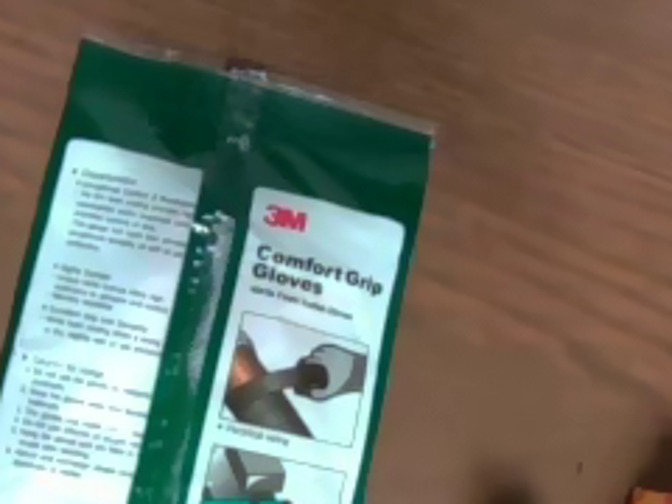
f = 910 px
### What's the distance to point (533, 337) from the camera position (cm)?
36.3cm

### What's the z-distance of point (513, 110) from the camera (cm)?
37.8cm

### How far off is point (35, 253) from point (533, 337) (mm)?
193mm

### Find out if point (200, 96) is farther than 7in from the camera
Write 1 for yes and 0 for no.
1

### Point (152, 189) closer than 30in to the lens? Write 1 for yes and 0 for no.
1

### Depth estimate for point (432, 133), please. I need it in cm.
36.8cm

